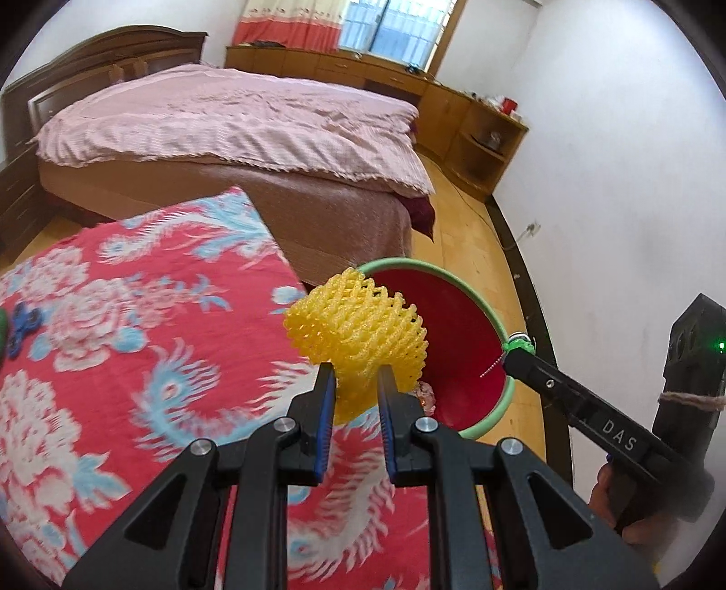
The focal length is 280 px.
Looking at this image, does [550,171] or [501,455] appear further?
[550,171]

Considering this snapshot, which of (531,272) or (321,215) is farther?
(531,272)

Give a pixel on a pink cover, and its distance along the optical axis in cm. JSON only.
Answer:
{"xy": [227, 123], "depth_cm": 65.0}

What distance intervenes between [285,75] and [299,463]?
10.765 feet

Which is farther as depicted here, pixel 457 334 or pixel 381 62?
pixel 381 62

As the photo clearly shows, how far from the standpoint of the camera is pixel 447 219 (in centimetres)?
171.0

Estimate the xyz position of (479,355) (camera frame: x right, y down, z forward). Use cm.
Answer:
(17.3, 7.9, 37.1)

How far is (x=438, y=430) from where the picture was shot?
0.246ft

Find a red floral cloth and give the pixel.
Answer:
(114,341)

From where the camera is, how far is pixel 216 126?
638 mm

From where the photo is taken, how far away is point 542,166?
1.377 metres

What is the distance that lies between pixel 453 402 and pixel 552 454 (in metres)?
0.835

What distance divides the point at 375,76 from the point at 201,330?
9.737ft

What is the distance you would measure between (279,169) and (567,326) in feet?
4.090

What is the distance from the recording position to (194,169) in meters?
0.608

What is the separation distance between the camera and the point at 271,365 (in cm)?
21.3

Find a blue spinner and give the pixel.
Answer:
(18,318)

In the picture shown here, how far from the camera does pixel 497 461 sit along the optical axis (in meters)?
0.063

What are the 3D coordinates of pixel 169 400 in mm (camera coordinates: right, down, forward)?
(-145, 76, 166)

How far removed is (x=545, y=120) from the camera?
1.355 meters

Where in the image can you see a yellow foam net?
(359,331)
